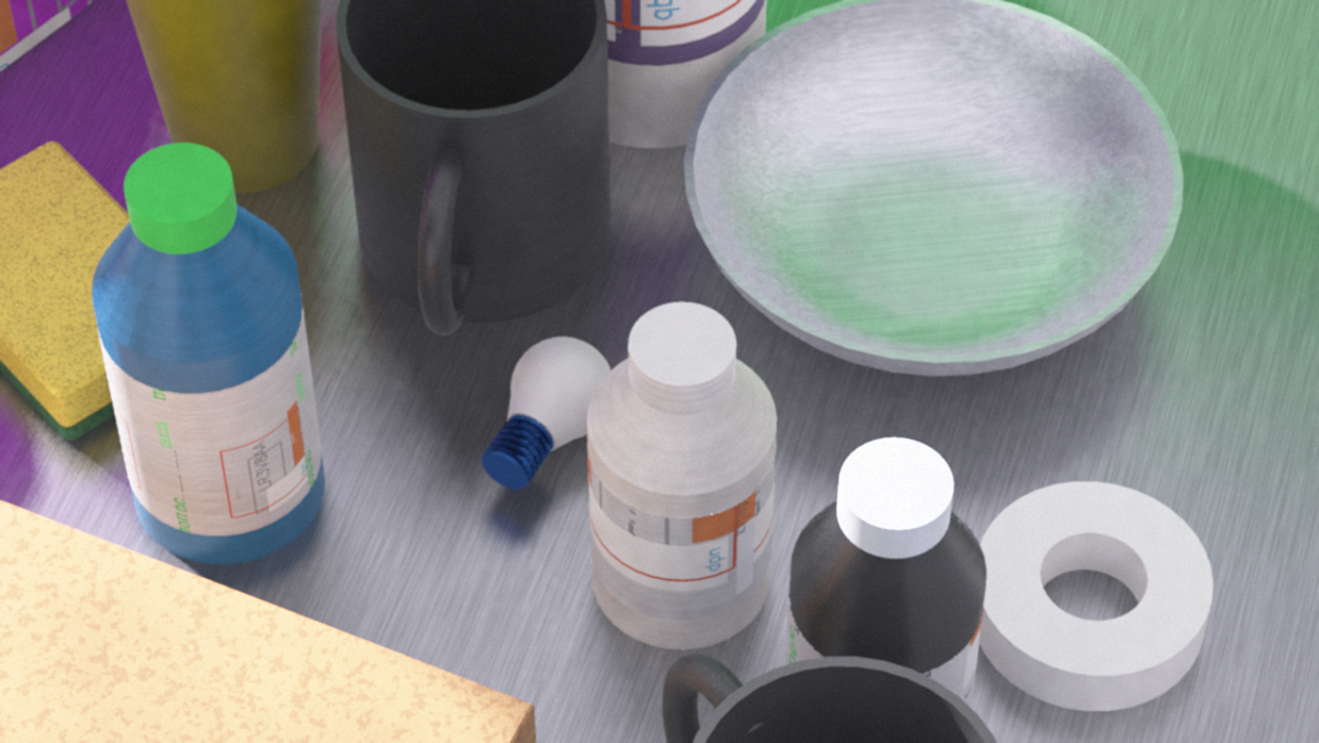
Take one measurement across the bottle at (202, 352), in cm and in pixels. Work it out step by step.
True size ~ 5.8 cm
Edge pixels: (105, 367), (306, 338)
Size in the image = sqrt((306 - 105)**2 + (367 - 338)**2) = 203 px
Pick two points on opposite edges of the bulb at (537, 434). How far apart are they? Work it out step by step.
True size ~ 5.1 cm
Edge pixels: (518, 488), (574, 338)
Size in the image = sqrt((574 - 518)**2 + (488 - 338)**2) = 160 px
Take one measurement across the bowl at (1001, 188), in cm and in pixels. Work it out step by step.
True size ~ 15.8 cm
Edge pixels: (686, 188), (1181, 188)
Size in the image = 1181 - 686 = 495 px
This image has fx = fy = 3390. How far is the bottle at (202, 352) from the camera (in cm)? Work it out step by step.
Distance from the camera = focal length * true size / size in the image = 3390 * 5.8 / 203 = 96.9 cm
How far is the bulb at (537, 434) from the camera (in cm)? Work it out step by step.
Distance from the camera = focal length * true size / size in the image = 3390 * 5.1 / 160 = 108.1 cm
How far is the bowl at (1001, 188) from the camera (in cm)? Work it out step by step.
Distance from the camera = focal length * true size / size in the image = 3390 * 15.8 / 495 = 108.2 cm
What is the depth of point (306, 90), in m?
1.105
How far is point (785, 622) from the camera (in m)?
1.020
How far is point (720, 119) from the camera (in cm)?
110.7
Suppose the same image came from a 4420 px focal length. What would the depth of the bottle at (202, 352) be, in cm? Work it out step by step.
Distance from the camera = focal length * true size / size in the image = 4420 * 5.8 / 203 = 126.3 cm
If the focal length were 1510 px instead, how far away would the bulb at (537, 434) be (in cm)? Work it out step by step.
Distance from the camera = focal length * true size / size in the image = 1510 * 5.1 / 160 = 48.1 cm
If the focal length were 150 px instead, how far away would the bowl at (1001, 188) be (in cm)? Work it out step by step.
Distance from the camera = focal length * true size / size in the image = 150 * 15.8 / 495 = 4.8 cm
